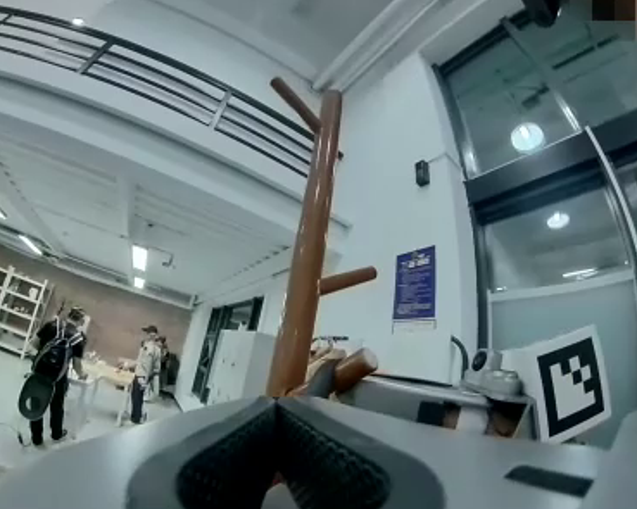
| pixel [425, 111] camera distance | 7.0 ft |
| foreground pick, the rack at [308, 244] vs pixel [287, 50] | the rack at [308, 244] |
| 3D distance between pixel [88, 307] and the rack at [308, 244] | 23.1 ft |
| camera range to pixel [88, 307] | 15.3 ft |
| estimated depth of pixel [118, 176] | 5.6 ft |
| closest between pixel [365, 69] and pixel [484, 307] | pixel [484, 307] |
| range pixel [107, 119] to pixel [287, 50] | 8.7 ft |
